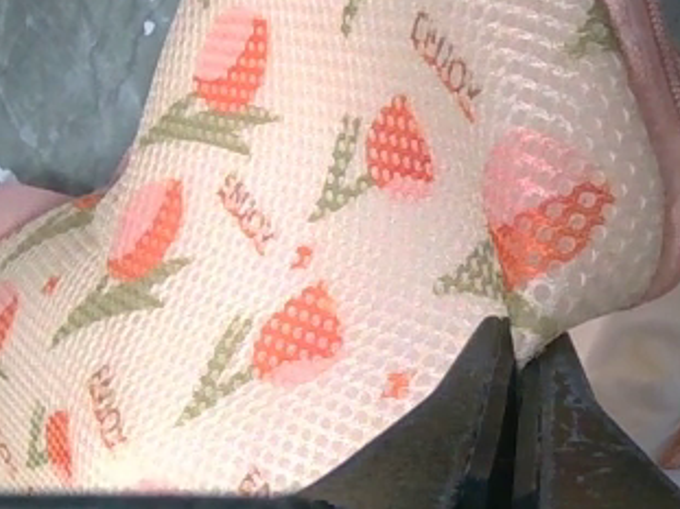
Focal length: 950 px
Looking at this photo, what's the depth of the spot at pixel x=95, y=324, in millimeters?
233 millimeters

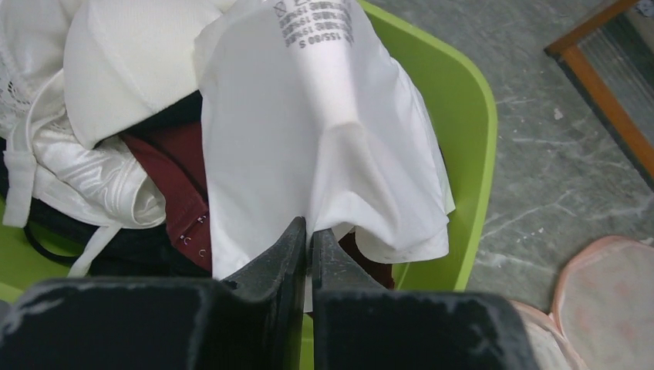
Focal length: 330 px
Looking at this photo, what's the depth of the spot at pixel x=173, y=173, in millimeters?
222 millimeters

